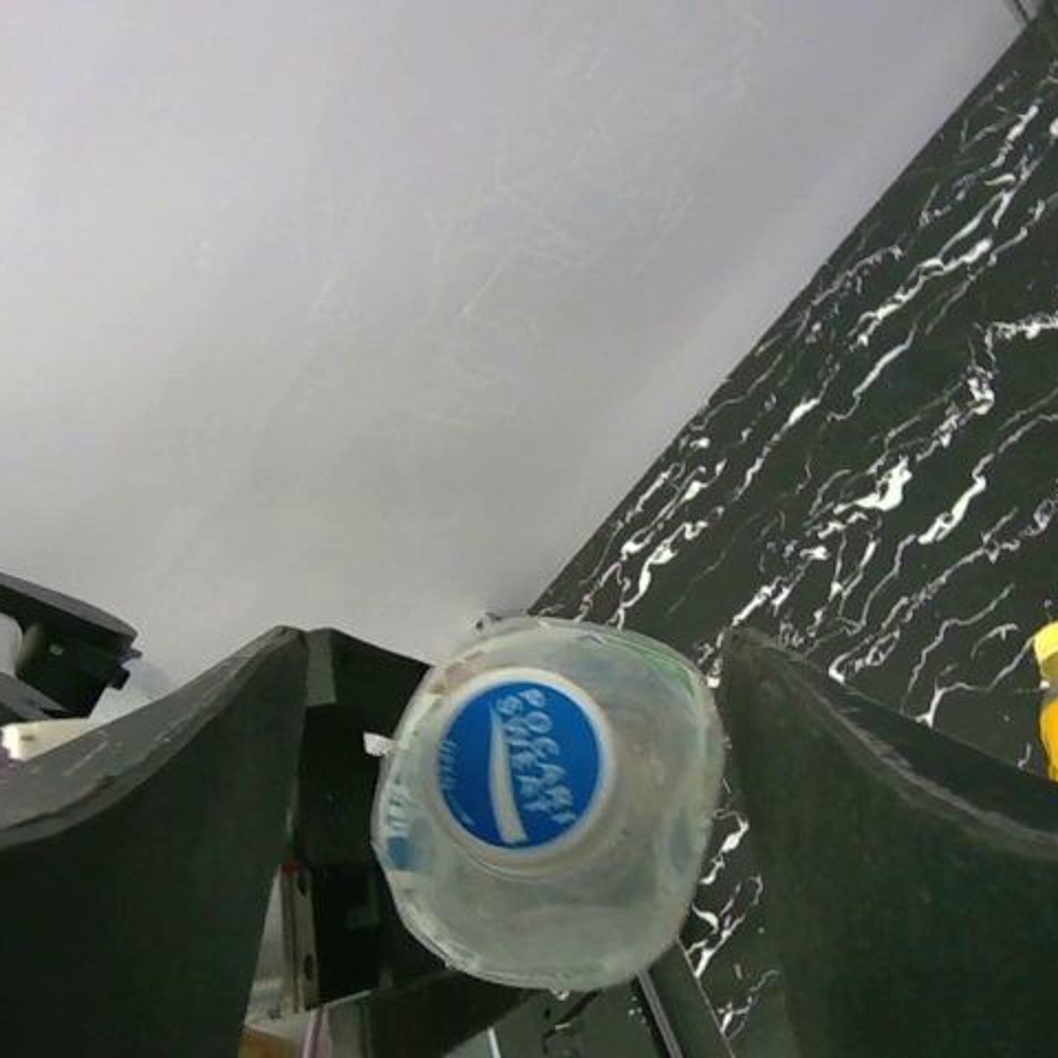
Is the breadth of the bottle at 552,776 smaller than 8 cm? True or false?
true
